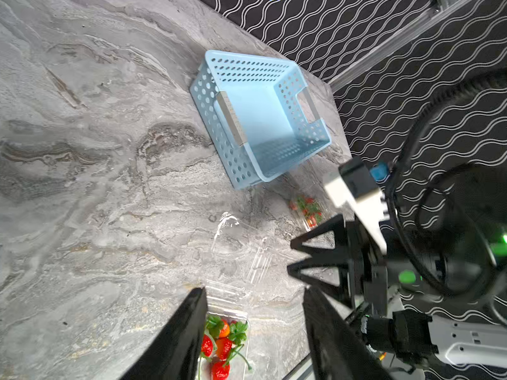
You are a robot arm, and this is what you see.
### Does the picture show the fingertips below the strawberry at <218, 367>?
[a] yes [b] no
[b] no

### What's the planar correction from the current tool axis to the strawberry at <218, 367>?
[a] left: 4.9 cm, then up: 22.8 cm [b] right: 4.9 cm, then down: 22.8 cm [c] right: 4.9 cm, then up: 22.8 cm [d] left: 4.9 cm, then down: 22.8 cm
[d] left: 4.9 cm, then down: 22.8 cm

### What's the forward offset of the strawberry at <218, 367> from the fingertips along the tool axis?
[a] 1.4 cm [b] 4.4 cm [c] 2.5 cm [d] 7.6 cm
[d] 7.6 cm

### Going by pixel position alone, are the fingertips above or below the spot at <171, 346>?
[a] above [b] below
[a] above

